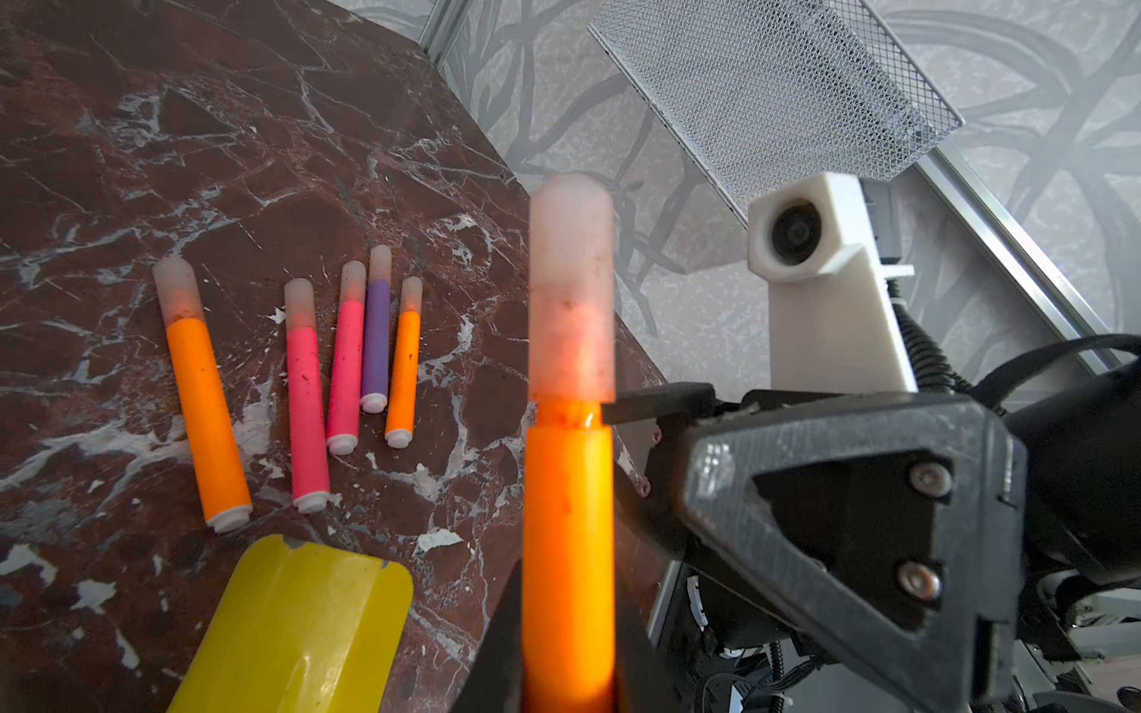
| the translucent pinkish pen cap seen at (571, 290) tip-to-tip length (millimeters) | 36 |
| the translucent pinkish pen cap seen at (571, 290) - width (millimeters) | 14 |
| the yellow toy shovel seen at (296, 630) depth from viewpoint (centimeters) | 17 |
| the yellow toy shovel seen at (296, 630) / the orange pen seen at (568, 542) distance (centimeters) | 17 |
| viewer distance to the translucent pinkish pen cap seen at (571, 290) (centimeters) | 7 |
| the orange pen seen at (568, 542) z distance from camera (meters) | 0.06 |
